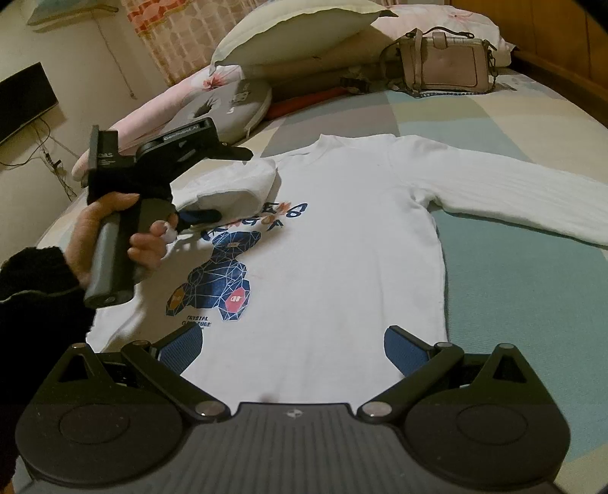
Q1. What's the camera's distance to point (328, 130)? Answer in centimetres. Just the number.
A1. 46.3

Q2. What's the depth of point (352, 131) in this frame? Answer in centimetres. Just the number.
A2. 43.4

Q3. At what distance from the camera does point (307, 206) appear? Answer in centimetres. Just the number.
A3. 31.3

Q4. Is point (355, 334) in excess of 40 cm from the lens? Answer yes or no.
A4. no

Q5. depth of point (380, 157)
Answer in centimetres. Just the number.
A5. 33.5

